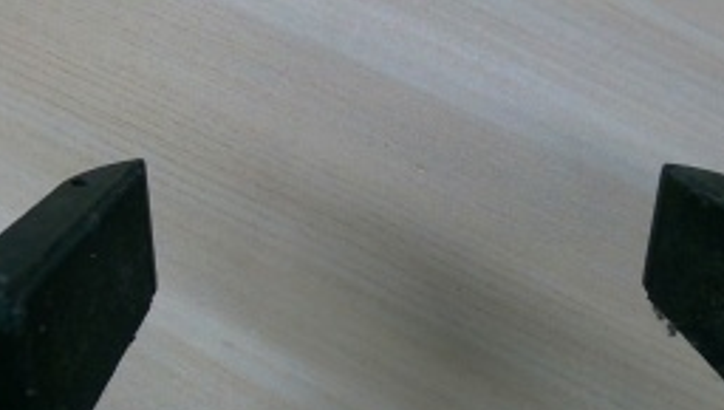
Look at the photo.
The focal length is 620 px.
1. From where this photo was taken, how far away is the surface at (x=241, y=24)?
A. 0.159 m
B. 0.237 m
A. 0.159 m
2. the depth at the surface at (x=564, y=193)?
A. 0.150 m
B. 0.100 m
A. 0.150 m
3. How distant is the surface at (x=168, y=83) from the surface at (x=100, y=69)?
A. 0.009 m
B. 0.019 m
C. 0.004 m
B. 0.019 m
4. Find the distance between the surface at (x=578, y=120) and the camera.
A. 0.152 m
B. 0.072 m
A. 0.152 m
5. Give me the depth of the surface at (x=680, y=52).
A. 0.154 m
B. 0.105 m
C. 0.226 m
A. 0.154 m
